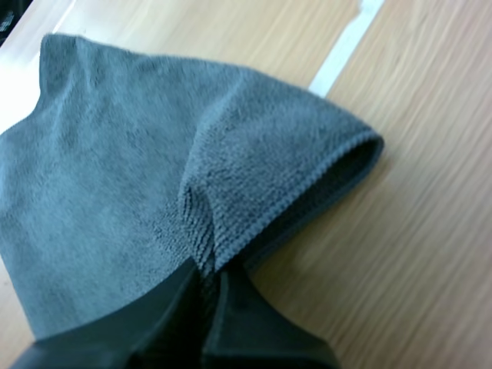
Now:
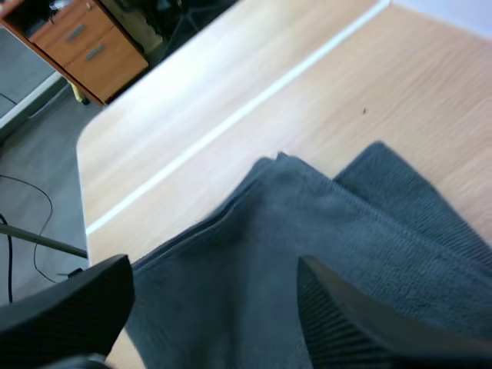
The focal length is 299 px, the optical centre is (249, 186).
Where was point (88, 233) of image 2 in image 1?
out of view
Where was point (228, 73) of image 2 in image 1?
[17, 66]
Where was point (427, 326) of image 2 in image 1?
on the gripper
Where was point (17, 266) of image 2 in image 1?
out of view
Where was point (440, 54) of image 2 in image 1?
out of view
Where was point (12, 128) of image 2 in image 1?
out of view
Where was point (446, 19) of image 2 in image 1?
out of view
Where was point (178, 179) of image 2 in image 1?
out of view
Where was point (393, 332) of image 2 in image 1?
on the gripper
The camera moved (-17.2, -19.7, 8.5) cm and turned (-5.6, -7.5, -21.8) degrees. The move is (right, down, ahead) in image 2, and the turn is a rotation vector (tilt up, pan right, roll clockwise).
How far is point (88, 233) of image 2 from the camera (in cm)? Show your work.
Same point in image 1: out of view, so can't triangulate
Depth ≈ 36.4 cm
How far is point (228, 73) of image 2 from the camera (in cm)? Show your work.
Same point in image 1: (17, 66)
Lens distortion: small
With the camera's turn undone = (17, 66) rotated by (5.6, 7.5, 21.8) degrees = (126, -28)
Disparity in x = 126 - 228 = -102 px
Pixels from centre = 126 - 249 = -123 px
Depth = (focal length × move right - pixels from centre × move ahead) / disparity = (299 × (-17.2) - (-123) × 8.5) / (-102) = (-5142.8 - (-1045.5)) / (-102) = -4097.3 / (-102) = 40.2 cm
